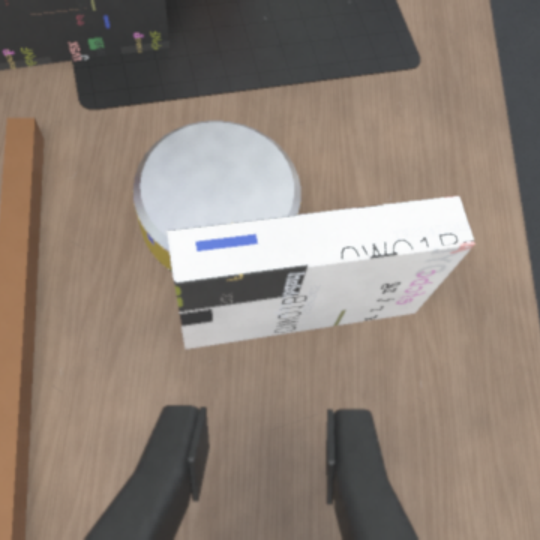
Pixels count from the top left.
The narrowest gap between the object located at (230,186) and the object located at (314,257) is 0.7cm.
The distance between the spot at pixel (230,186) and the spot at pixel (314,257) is 8.9cm.
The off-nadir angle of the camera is 24°.
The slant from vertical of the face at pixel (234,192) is 90°.
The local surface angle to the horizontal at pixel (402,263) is 90°.
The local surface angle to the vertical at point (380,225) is 90°.
